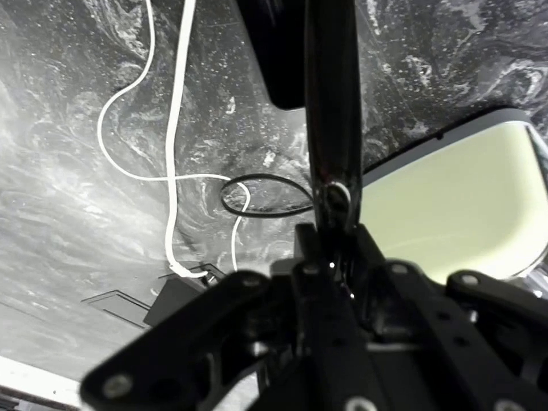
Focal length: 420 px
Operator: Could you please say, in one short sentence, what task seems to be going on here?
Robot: The gripper seems to be holding or handling a glossy dark elongated object above a marbled surface, though the purpose isn't clear.
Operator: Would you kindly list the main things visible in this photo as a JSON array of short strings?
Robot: ["black gripper", "glossy dark elongated object", "white cables", "thin black loop", "pale yellow-green object with rounded corners", "grey marbled surface"]
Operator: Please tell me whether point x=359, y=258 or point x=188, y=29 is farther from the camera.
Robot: point x=188, y=29
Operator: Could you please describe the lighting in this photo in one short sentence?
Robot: The lighting is uneven, with a bright, hazy left side and deep shadows on the dark parts near the bottom.
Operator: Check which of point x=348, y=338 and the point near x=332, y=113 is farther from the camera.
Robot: point near x=332, y=113
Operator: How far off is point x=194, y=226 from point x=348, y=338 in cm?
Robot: 58.4
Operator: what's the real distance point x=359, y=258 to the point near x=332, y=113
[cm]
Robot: 5.4
